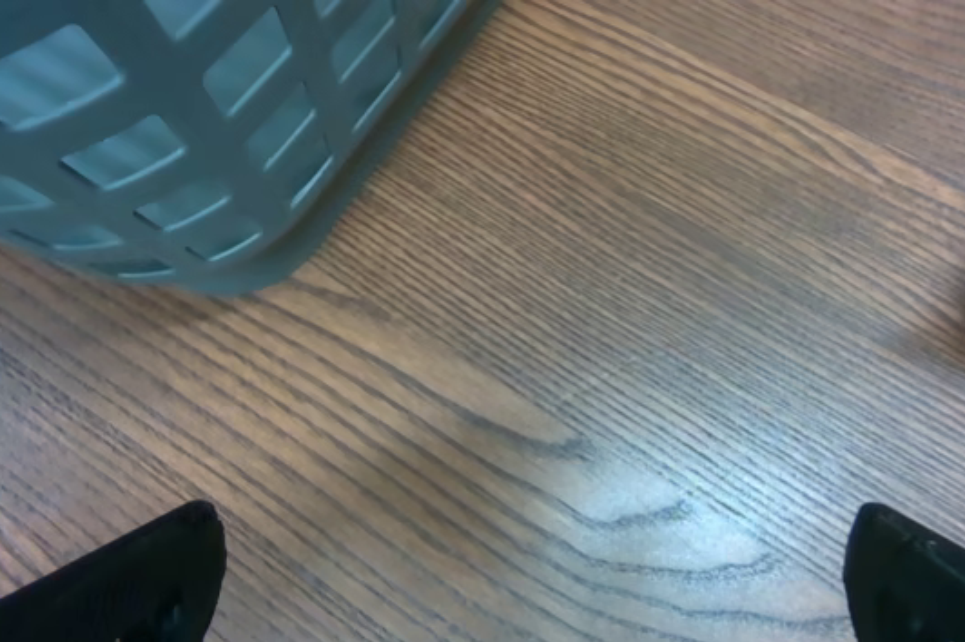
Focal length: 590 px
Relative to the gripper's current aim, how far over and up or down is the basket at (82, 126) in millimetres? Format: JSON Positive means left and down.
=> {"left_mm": 77, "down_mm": -59}
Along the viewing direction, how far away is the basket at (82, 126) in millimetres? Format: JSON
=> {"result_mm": 103}
